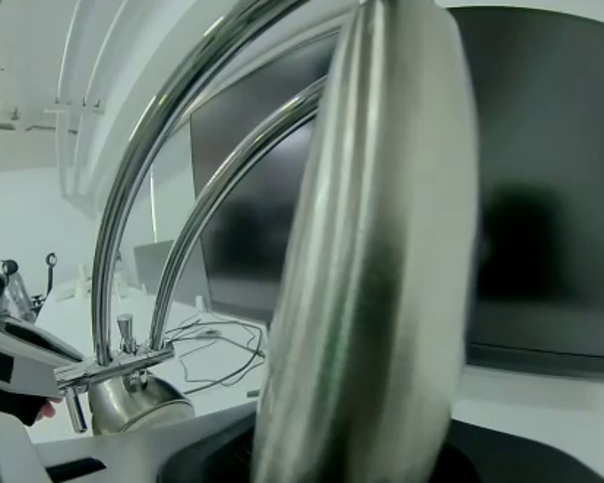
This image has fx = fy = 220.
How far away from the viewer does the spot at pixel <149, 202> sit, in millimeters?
1626 millimeters
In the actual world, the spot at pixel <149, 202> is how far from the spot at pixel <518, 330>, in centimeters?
208.8 centimeters
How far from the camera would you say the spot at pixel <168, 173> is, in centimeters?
137.0 centimeters
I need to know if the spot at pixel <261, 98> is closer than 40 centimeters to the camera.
Yes
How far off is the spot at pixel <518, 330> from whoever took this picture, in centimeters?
13.6 centimeters
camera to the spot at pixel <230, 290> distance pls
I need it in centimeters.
35.2 centimeters
